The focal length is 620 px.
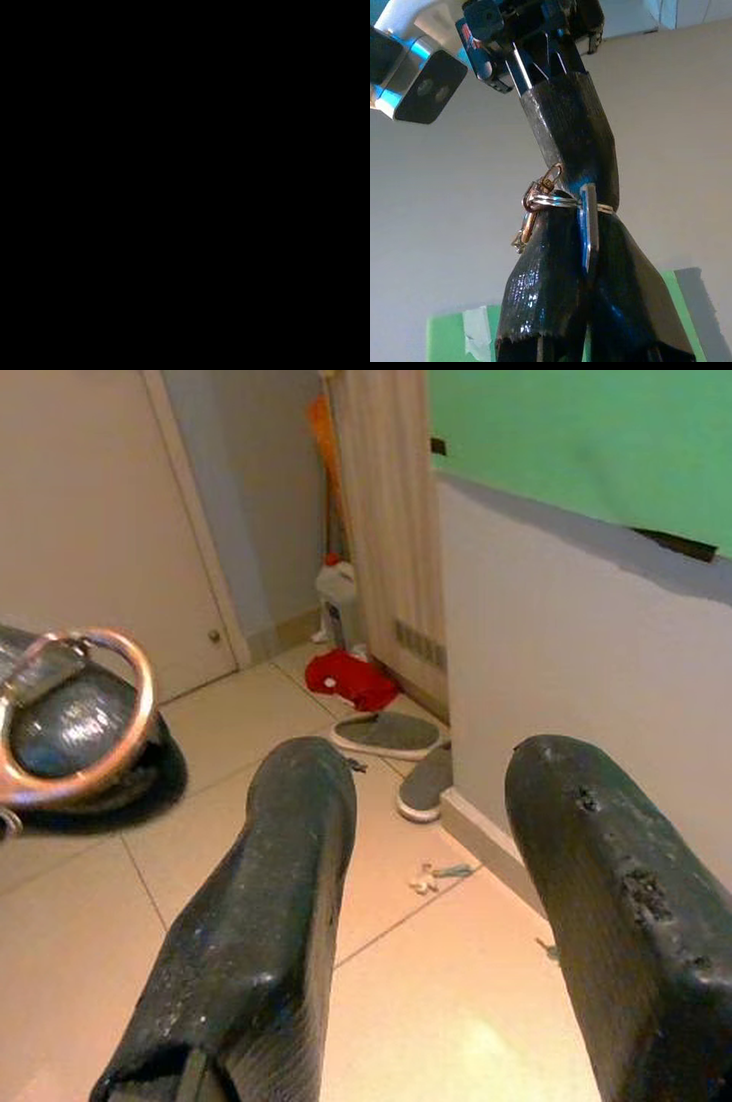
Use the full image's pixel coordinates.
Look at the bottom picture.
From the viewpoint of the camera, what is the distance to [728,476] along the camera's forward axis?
0.441m

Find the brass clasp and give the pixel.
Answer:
[48,713]

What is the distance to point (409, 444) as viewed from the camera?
1006 millimetres

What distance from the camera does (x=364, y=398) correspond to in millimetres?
1057

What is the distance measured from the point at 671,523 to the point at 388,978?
73.6cm

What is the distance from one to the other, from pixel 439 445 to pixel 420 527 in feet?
1.153

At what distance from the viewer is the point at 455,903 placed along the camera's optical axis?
1018 millimetres

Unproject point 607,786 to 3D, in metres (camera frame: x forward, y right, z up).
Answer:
(0.076, 0.030, -0.006)

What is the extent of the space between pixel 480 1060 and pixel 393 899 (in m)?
0.287

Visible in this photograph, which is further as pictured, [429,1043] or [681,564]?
[429,1043]

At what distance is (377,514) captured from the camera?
1.179 meters

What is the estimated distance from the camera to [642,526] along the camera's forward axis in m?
0.524

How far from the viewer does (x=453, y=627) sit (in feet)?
2.894

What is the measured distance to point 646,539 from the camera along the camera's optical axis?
535 mm

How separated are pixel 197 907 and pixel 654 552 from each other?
22.62 inches

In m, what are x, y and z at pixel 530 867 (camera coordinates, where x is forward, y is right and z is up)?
(0.090, 0.024, -0.019)

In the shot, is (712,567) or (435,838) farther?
(435,838)

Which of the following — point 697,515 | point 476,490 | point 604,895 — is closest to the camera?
point 604,895
